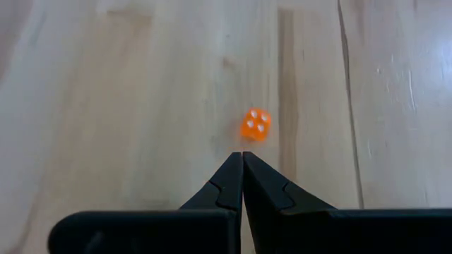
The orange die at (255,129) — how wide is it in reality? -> About 16 millimeters
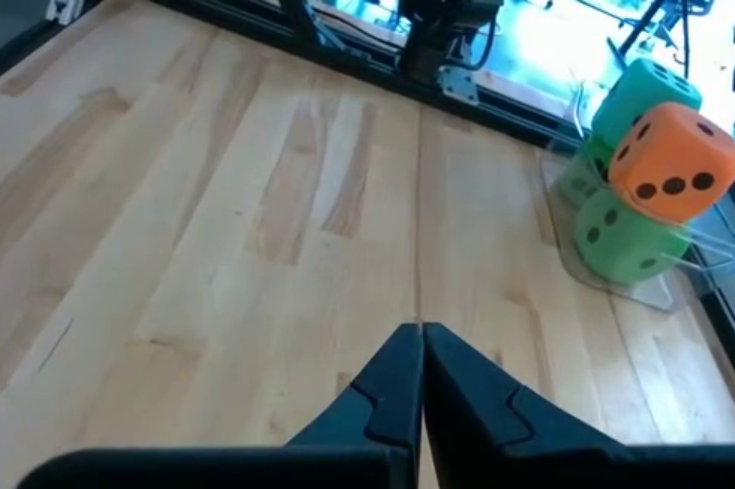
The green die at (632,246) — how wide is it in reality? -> About 101 millimeters
